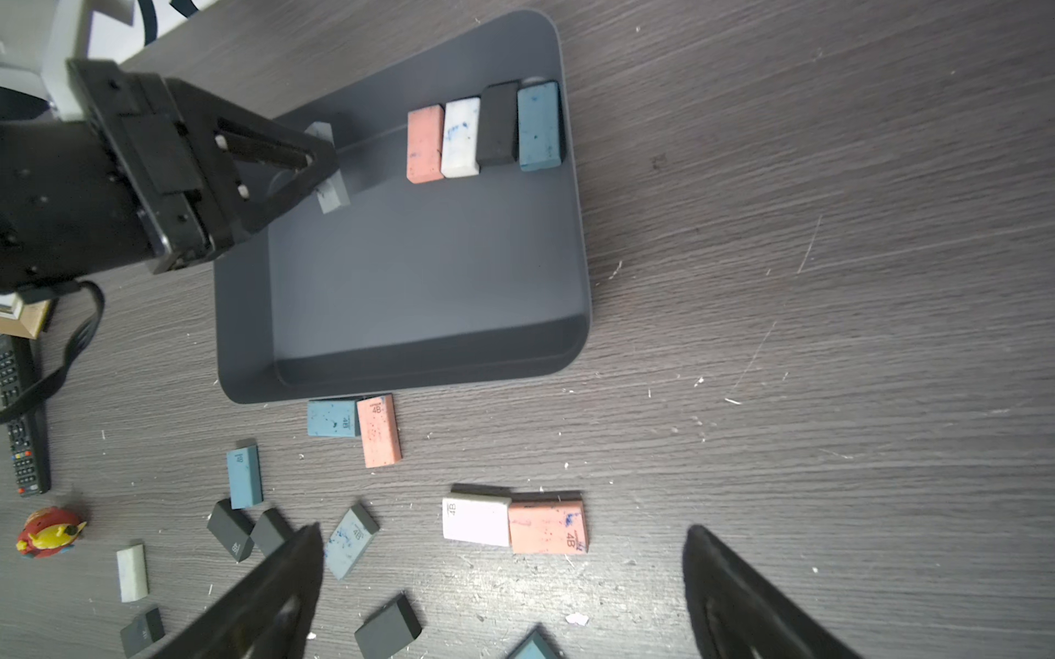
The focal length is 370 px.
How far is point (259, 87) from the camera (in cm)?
33.2
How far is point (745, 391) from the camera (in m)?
0.190
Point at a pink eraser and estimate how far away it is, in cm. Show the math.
Location: (425, 143)
Opposite edges: (425, 108), (425, 182)
Span in the image = 182 - 108 = 74 px
Real span: about 4.7 cm
Depth = focal length * real span / span in the image = 370 * 4.7 / 74 = 23.5 cm
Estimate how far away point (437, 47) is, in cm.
21.4
